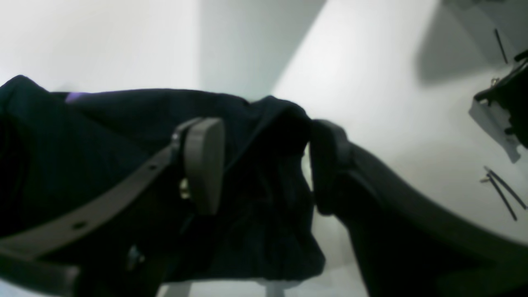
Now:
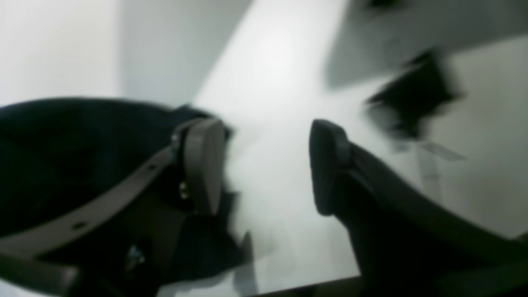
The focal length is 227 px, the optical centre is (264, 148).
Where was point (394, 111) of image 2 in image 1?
[503, 115]
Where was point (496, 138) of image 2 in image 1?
out of view
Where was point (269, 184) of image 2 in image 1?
hidden
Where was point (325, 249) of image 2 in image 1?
hidden
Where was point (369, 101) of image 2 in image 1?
[471, 102]
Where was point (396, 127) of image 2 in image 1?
[503, 133]
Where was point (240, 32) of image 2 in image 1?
[323, 23]
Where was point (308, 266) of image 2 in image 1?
hidden
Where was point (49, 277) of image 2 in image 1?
on the gripper
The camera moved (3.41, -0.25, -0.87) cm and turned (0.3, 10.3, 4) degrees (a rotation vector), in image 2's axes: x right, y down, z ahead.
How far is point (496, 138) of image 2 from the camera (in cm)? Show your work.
Match in image 1: out of view, so can't triangulate
Depth by eye ~ 27.8 cm
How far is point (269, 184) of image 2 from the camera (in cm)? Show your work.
Match in image 1: hidden, so can't triangulate
Depth by eye ~ 23.3 cm
